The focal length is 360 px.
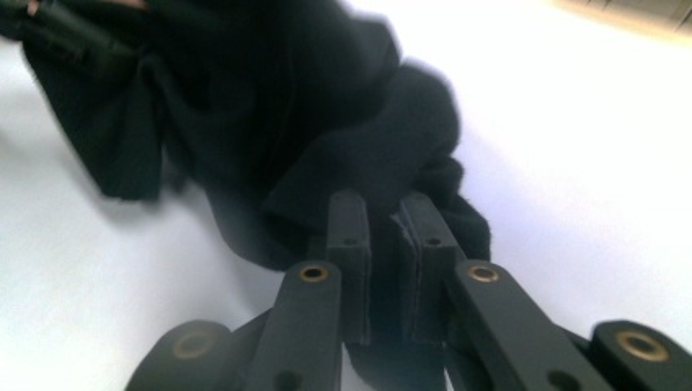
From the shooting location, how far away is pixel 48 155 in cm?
21.7

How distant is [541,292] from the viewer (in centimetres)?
15.8

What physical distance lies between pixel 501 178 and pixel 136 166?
0.194m

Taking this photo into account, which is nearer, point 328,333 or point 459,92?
point 328,333

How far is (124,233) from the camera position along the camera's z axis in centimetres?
18.2

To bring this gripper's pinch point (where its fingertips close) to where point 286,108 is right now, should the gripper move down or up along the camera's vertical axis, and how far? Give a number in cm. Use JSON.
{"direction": "up", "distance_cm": 4.0}

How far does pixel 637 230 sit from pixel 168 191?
9.88 inches

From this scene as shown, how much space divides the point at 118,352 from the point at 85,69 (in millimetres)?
122

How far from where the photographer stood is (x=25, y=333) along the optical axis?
149 mm

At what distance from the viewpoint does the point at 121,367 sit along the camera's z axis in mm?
140

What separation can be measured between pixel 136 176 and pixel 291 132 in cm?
8.8

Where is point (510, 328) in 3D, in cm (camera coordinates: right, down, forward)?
(2.6, 2.1, 5.6)

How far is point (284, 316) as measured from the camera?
60mm

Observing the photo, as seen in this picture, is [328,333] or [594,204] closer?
[328,333]

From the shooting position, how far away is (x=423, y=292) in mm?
80

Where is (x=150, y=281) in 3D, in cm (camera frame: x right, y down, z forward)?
(-9.1, 4.0, 16.5)

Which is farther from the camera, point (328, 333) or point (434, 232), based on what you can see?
point (434, 232)

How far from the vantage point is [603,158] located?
21.5 cm

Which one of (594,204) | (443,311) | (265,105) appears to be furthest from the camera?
(594,204)

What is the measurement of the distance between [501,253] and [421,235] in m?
0.110

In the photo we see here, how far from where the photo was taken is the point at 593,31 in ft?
1.082

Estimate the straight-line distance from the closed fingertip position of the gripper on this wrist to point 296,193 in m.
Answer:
0.027

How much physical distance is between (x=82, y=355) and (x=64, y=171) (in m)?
0.120

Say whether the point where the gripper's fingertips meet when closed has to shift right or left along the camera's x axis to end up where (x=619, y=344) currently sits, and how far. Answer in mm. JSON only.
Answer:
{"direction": "right", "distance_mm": 33}

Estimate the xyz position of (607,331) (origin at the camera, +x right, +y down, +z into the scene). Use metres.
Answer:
(0.042, 0.022, 0.056)

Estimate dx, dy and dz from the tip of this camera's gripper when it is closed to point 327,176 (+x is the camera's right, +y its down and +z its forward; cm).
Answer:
(-1.5, -1.4, 0.0)

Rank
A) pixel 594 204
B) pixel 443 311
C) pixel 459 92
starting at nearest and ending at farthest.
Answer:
pixel 443 311 < pixel 594 204 < pixel 459 92
